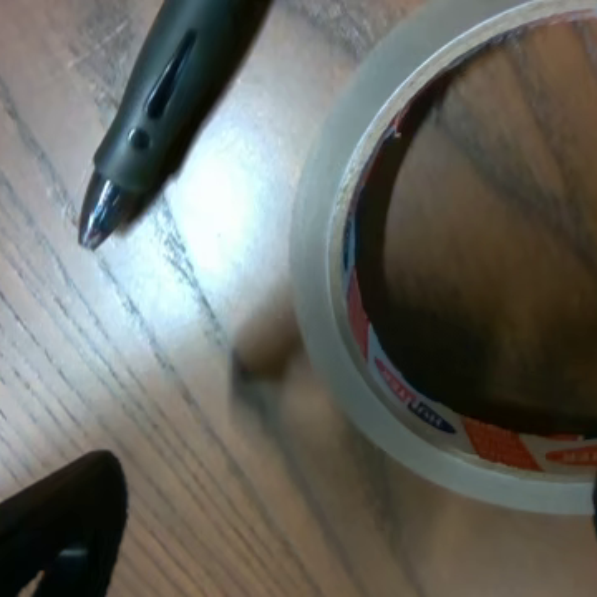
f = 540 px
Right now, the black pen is eight centimetres from the gripper tips.
